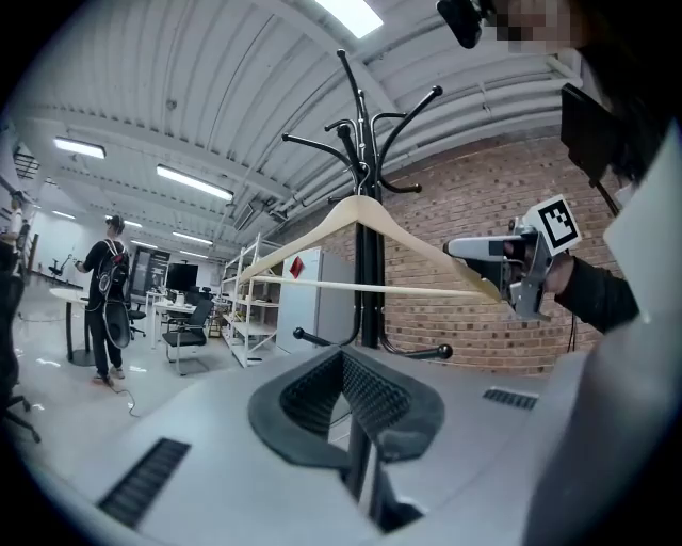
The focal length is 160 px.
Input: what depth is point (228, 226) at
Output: 3.419 m
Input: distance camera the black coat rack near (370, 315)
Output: 0.285 m
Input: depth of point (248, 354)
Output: 2.024 m
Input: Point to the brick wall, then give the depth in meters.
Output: (469, 203), 1.039 m
